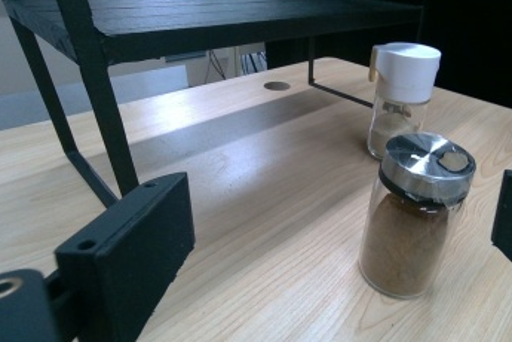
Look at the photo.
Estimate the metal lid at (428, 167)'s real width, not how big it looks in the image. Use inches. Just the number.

2.3

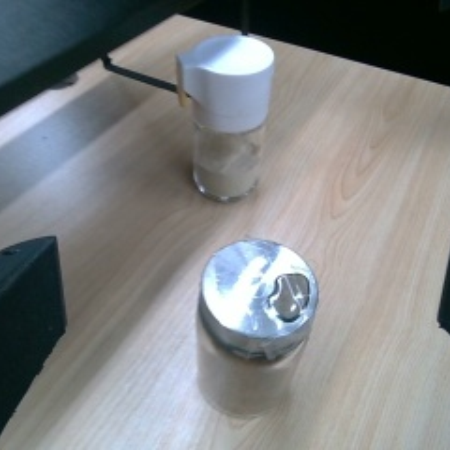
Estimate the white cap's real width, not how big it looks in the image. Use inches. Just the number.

3.5

